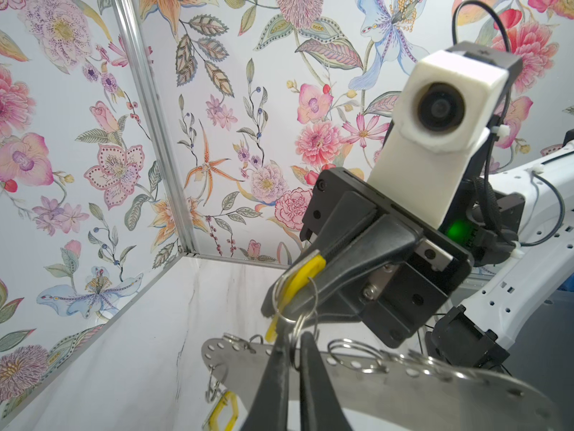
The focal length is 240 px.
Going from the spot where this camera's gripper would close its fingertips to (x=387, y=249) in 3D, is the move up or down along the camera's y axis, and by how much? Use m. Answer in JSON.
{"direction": "up", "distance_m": 0.033}

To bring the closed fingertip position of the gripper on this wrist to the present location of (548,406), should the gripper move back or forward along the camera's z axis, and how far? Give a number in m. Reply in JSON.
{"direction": "back", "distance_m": 0.024}

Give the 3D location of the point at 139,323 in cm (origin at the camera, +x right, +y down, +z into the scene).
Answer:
(-35.9, 24.6, 60.8)

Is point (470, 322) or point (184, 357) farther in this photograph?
point (184, 357)

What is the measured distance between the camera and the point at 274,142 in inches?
25.97

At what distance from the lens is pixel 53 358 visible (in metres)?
0.551

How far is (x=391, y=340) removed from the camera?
0.145 m

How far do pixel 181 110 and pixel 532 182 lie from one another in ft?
2.523

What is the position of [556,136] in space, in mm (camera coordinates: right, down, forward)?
(558, -153, 476)

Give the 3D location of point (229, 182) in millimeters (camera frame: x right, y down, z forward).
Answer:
(-180, -98, 758)

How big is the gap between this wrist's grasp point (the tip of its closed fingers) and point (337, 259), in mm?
39

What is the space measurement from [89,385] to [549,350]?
89.3 cm

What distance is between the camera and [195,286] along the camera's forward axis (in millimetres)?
705

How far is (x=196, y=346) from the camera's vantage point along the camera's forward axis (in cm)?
54.0

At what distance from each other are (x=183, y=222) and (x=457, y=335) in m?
0.808

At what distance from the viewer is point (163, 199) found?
0.801 meters

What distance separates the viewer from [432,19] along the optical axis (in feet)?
1.493

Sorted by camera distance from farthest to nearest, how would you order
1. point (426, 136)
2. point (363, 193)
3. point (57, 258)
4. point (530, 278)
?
point (57, 258)
point (530, 278)
point (363, 193)
point (426, 136)

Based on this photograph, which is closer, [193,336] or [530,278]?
[530,278]

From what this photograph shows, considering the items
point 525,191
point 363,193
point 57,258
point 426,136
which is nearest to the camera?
point 426,136

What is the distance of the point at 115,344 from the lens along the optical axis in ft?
1.849

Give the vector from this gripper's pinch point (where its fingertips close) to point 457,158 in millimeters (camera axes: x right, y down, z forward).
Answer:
(78, -74, 15)

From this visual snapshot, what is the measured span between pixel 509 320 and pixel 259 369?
1.281ft

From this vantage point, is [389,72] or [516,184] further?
[389,72]

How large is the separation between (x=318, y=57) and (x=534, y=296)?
0.560m

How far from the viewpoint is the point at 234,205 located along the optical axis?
787 millimetres

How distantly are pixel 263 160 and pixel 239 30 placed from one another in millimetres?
293
